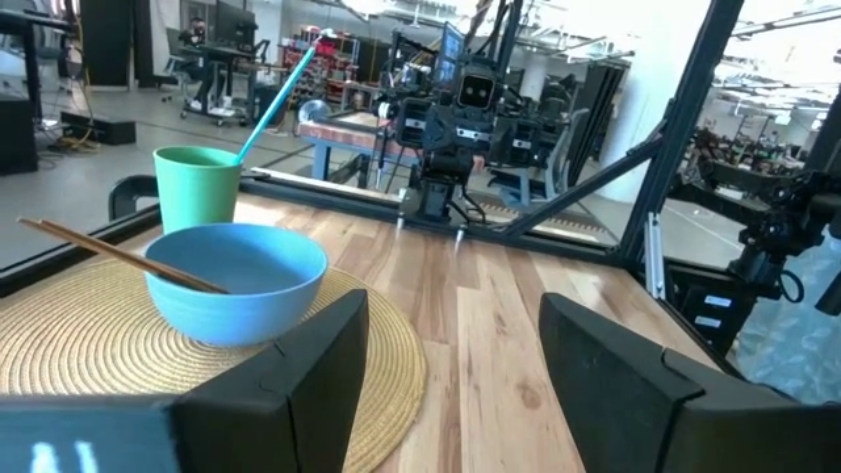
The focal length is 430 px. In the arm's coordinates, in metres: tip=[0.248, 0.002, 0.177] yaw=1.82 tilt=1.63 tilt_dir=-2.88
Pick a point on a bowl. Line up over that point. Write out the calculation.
Bowl: pixel (237, 279)
Where the gripper would land: below the image
Gap right in the image: about -0.180 m
Gap up in the image: about 0.313 m
Image right, in the arm's axes = (cos(yaw), sin(yaw)) = (cos(1.82), sin(1.82)) = (-0.247, 0.969)
Image up, in the arm's axes = (-sin(yaw), cos(yaw)) = (-0.969, -0.247)
Move = gap right * image right + gap up * image up = -0.180 * (-0.247, 0.969) + 0.313 * (-0.969, -0.247) = (-0.259, -0.252) m
New position = tip + move = (0.248, 0.002) + (-0.259, -0.252) = (-0.011, -0.250) m
Distance to move = sqrt((-0.259)^2 + (-0.252)^2) = 0.361 m
Already lined up (within 0.02 m)? 0.361 >= 0.02, so no
